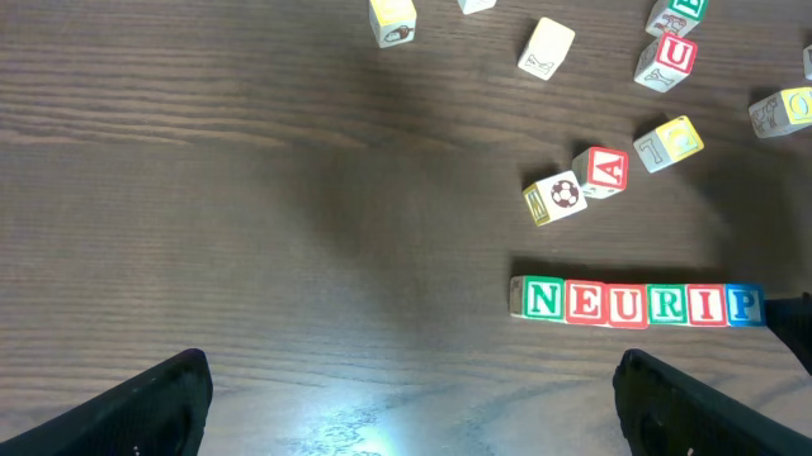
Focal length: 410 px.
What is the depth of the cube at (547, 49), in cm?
32.4
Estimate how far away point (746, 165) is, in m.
0.347
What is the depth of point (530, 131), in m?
0.338
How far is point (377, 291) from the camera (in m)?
0.308
